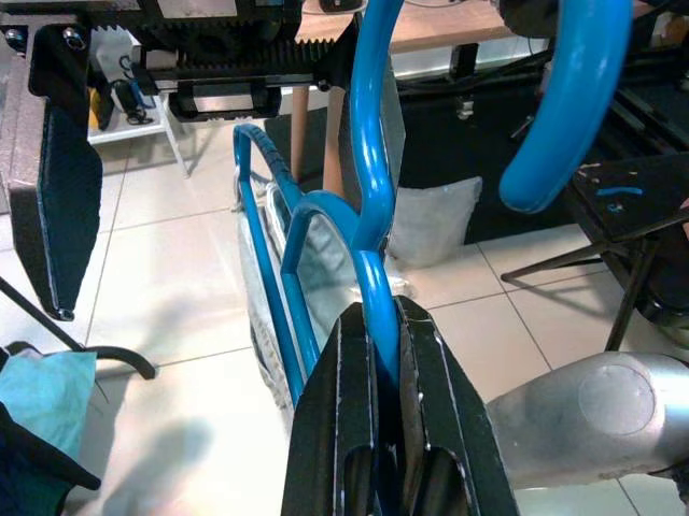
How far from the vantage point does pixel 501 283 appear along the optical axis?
1175 mm

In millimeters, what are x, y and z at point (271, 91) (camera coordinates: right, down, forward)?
(-28, -60, 160)

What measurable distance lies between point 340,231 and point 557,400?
0.324m

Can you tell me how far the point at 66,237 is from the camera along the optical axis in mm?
107

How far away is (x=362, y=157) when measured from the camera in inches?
3.52

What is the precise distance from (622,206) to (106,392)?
1.203 metres

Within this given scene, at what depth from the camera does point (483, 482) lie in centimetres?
6.1

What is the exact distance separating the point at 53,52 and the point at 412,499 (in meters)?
0.139

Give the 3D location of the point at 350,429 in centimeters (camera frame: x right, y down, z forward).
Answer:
(0.0, 2.6, 6.5)

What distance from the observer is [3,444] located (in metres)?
0.616

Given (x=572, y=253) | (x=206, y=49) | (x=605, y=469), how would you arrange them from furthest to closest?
1. (x=572, y=253)
2. (x=605, y=469)
3. (x=206, y=49)

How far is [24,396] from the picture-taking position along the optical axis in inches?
33.24

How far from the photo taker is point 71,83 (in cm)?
12.3

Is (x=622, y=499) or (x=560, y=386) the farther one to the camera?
(x=622, y=499)

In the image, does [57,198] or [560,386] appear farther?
[560,386]

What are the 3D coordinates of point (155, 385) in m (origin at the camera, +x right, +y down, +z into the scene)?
(-0.458, 0.311, 1.036)

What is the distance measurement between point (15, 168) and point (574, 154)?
0.118 meters

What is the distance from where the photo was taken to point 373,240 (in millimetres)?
93

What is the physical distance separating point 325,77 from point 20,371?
1020mm

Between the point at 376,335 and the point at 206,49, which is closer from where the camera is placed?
the point at 376,335

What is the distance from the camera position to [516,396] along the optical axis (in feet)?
1.289

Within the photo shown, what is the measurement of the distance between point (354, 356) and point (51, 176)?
8.4 centimetres

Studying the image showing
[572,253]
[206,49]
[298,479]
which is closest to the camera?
[298,479]
